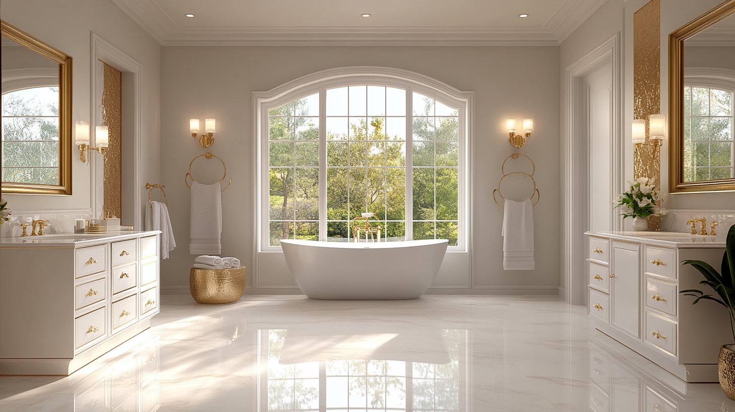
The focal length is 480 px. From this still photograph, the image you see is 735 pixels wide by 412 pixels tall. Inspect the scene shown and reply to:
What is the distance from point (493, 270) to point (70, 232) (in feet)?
12.9

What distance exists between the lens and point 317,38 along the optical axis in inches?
201

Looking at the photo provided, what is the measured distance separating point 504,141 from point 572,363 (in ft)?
9.16

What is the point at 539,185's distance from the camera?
5.12 metres

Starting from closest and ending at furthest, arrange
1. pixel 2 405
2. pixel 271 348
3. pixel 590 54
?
1. pixel 2 405
2. pixel 271 348
3. pixel 590 54

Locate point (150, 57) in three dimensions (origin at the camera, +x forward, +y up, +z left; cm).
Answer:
(490, 151, 220)

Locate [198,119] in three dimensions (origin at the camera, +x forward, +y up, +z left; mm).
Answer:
(5141, 924, 1807)

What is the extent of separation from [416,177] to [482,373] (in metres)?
2.86

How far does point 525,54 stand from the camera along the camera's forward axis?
5.16 metres

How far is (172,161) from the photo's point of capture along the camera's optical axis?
5137mm

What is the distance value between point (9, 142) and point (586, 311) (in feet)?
15.3

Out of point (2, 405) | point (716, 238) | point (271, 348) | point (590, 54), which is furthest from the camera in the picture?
point (590, 54)

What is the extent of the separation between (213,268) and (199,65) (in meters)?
2.20

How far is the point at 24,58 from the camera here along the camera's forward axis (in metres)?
3.02

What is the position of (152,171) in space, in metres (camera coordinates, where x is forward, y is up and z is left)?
(4.94, 0.35, 2.20)

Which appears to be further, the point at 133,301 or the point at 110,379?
the point at 133,301

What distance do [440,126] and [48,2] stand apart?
364cm

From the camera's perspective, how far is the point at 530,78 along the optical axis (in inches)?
203

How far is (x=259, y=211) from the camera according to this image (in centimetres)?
518

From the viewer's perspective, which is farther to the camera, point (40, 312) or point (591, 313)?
point (591, 313)

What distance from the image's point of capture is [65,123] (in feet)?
11.3

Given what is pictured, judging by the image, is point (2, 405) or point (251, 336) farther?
point (251, 336)

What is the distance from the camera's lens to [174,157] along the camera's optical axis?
514 centimetres
